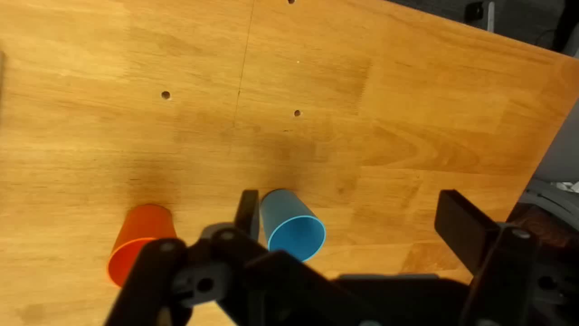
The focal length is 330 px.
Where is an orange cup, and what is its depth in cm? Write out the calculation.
Pixel: (147, 225)
Edges: (106, 265), (168, 210)
Span in the image = sqrt((168 - 106)**2 + (265 - 210)**2) = 83 px
Actual span ~ 9.3 cm
Depth = focal length * actual span / span in the image = 330 * 9.3 / 83 = 37.0 cm
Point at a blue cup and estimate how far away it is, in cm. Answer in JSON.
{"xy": [294, 229], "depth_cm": 46.4}
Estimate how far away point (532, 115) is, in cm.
56.7
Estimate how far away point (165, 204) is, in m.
0.432
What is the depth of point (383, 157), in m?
0.506
